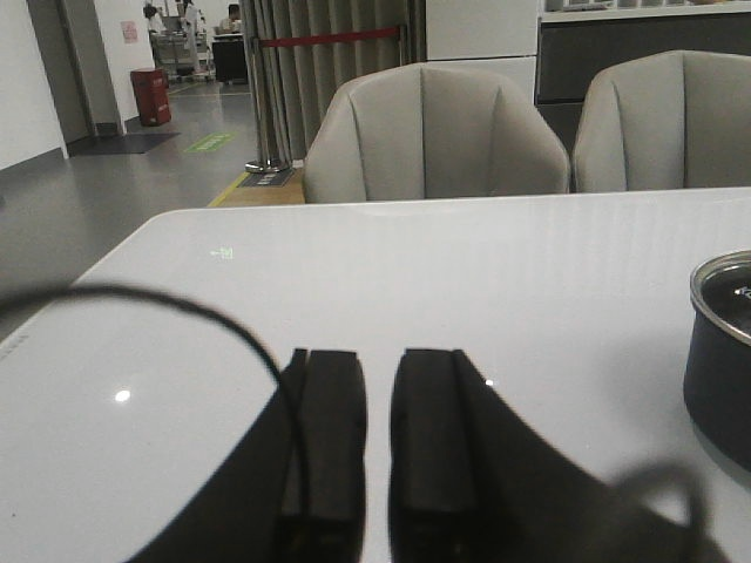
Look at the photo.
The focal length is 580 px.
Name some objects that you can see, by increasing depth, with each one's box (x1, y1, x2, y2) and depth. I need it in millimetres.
black pot: [684, 251, 751, 470], 349 mm
beige chair: [573, 52, 751, 192], 1081 mm
beige chair: [304, 63, 569, 203], 1094 mm

